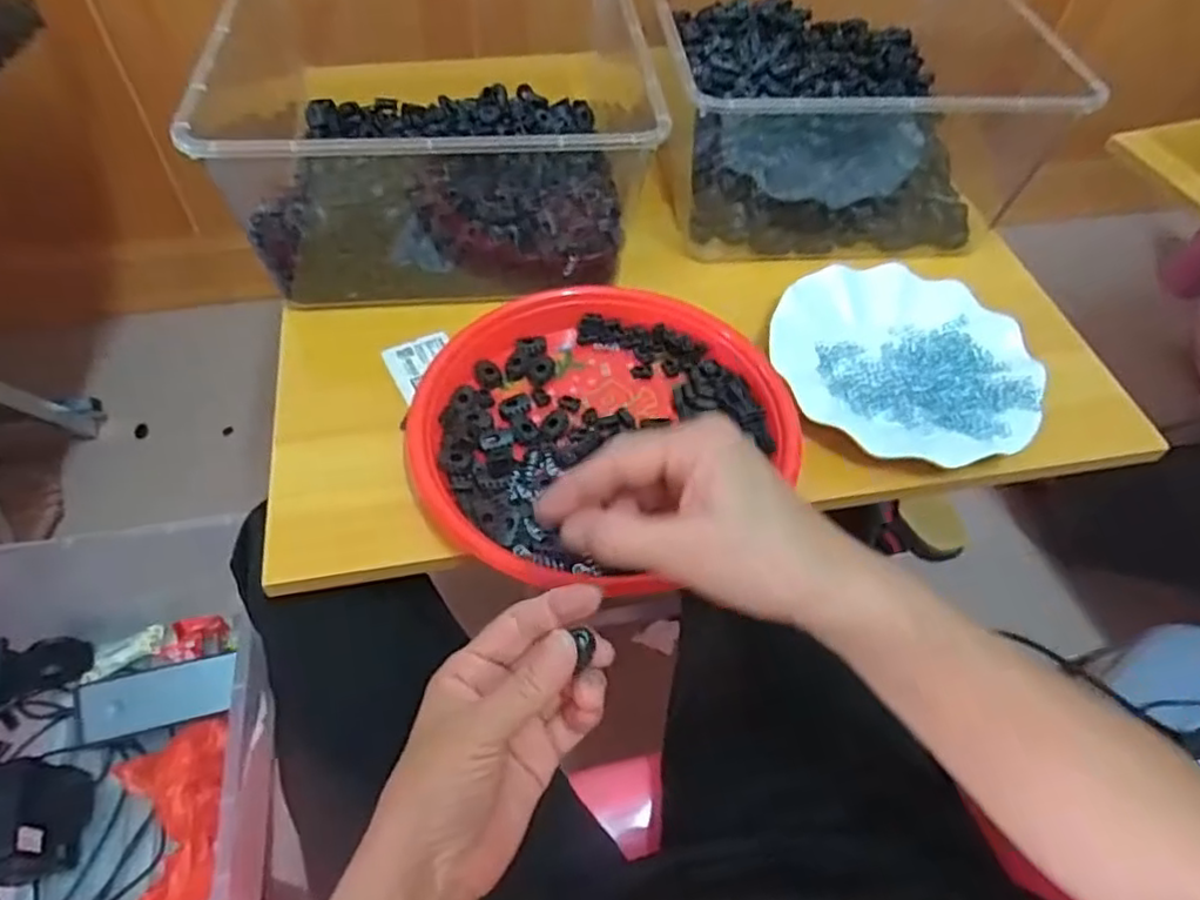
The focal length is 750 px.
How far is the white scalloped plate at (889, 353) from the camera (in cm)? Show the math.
Edges: (772, 365), (1043, 365)
Real span ≈ 19.3 cm
Span in pixels = 1043 - 772 = 271 px
Distance = focal length * real span / span in pixels = 750 * 19.3 / 271 = 53.4 cm
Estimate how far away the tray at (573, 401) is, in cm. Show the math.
Edges: (403, 440), (803, 440)
Real span ≈ 26.1 cm
Span in pixels = 803 - 403 = 400 px
Distance = focal length * real span / span in pixels = 750 * 26.1 / 400 = 48.9 cm
